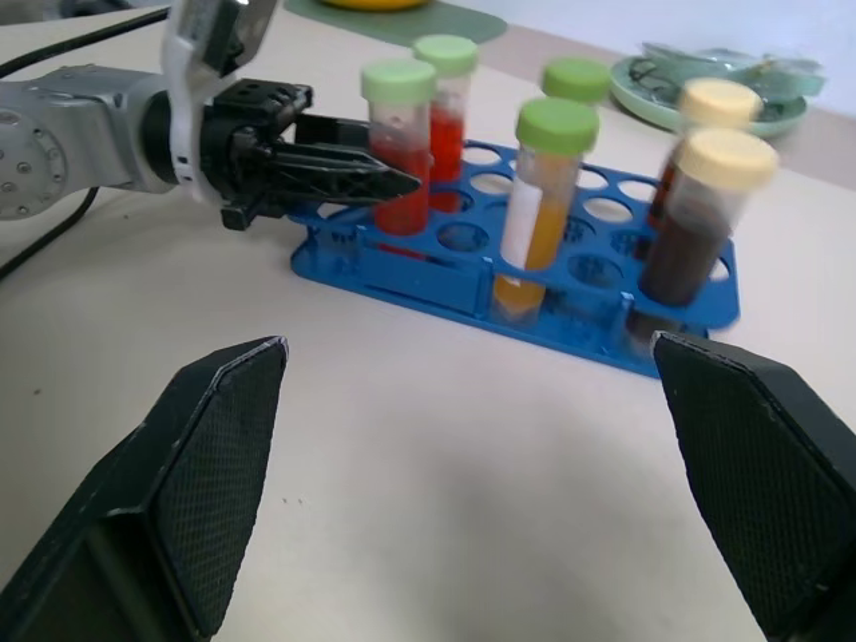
What's the z-distance of the cream cap at 726,159 from the camera in centimetres? Answer: Roughly 20.0 cm
Estimate the cream cap at 726,159's real width, not how big it looks in the image. In centimetres, please. Answer: Roughly 3.4 cm
What's the green cap at 557,126's width in centimetres? Answer: Roughly 3.3 cm
